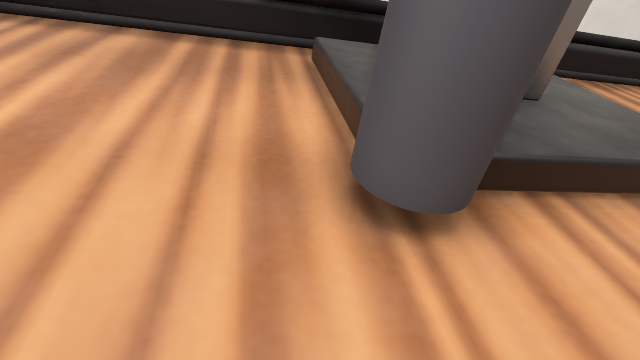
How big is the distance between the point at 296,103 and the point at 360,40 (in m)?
0.269

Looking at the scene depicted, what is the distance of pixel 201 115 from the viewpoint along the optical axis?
0.261 metres

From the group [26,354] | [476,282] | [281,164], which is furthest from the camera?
[281,164]

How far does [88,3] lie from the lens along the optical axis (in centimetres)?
43.6

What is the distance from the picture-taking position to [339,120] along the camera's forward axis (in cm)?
29.4

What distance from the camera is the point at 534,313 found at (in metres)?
0.152

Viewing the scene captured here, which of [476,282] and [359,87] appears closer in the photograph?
[476,282]

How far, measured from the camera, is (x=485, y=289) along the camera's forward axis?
15.9 cm

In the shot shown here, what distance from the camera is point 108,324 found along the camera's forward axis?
0.118 m

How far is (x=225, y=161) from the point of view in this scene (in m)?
0.214

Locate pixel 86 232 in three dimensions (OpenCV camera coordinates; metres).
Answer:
(-0.102, 0.023, 0.150)

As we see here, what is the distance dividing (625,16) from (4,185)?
3.634 metres

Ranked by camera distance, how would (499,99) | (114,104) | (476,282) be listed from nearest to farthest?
(499,99)
(476,282)
(114,104)

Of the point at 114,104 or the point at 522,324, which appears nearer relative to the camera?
the point at 522,324

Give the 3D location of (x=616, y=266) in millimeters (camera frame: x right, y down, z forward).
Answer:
(163, 47, 188)

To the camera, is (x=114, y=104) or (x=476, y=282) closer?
(x=476, y=282)

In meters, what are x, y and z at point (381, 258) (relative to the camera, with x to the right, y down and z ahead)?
(0.030, 0.038, 0.165)

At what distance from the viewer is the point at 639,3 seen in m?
2.524

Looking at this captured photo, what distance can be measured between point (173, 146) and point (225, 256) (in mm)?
102

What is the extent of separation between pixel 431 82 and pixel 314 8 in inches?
16.26

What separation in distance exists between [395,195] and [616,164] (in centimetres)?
18.5

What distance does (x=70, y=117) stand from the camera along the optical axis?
0.751 ft

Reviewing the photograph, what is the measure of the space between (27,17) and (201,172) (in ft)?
1.266
